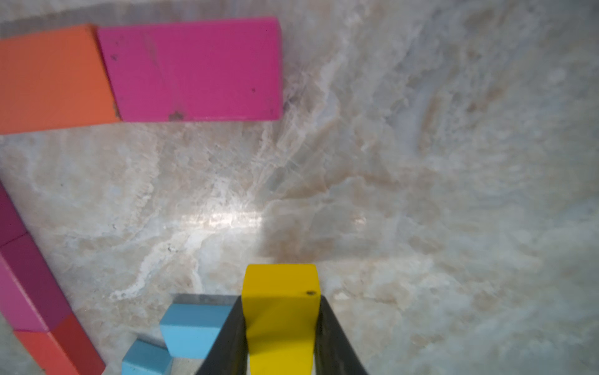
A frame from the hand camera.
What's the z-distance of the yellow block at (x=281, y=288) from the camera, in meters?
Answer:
0.079 meters
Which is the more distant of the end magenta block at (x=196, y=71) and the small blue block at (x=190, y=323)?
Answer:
The small blue block
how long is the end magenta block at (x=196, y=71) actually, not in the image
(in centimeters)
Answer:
6.4 centimeters
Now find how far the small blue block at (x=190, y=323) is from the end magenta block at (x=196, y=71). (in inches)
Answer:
4.9 inches
